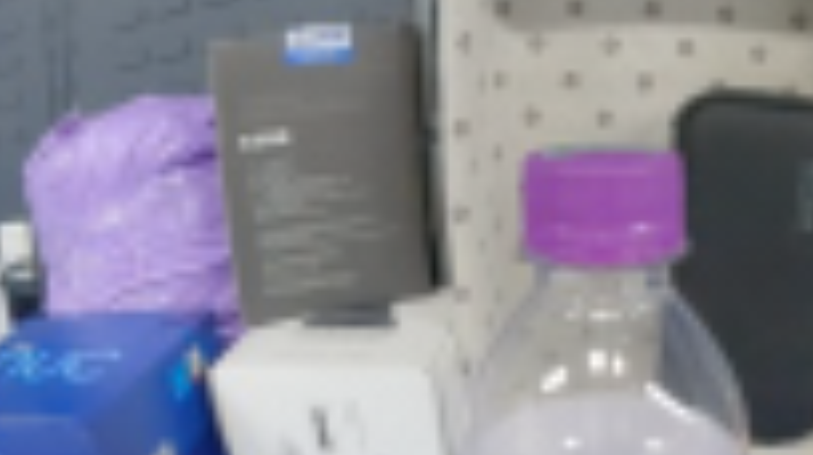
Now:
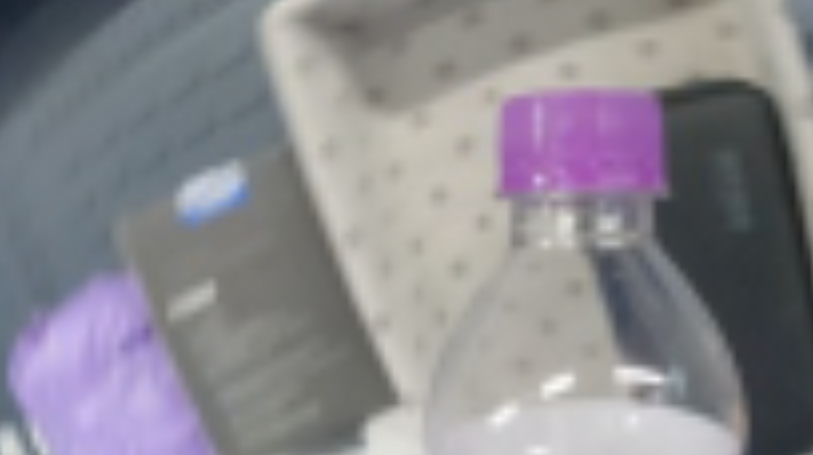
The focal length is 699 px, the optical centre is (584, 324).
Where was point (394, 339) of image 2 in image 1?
[465, 232]
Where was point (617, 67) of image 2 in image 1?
[728, 60]
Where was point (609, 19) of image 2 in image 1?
[735, 17]
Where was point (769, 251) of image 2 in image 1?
out of view
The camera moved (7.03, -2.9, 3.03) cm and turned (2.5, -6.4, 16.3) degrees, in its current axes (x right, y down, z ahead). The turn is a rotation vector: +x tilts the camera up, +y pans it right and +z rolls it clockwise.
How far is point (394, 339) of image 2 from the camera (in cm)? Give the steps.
Same point in image 1: (465, 232)
Lens distortion: small
With the camera's turn undone = (465, 232) rotated by (-2.5, 6.4, -16.3) degrees = (527, 289)
Shift in x = 527 - 394 = 133 px
Pixels from centre = 527 - 584 = -57 px
Depth = (focal length * move right - pixels from centre * move ahead) / shift = (699 * 7.03 - (-57) * 3.03) / 133 = (4913.97 - (-172.71)) / 133 = 5086.68 / 133 = 38.2 cm
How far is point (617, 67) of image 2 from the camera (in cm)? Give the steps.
Same point in image 1: (728, 60)
Lens distortion: too large to triangulate
Depth by eye: about 38.0 cm
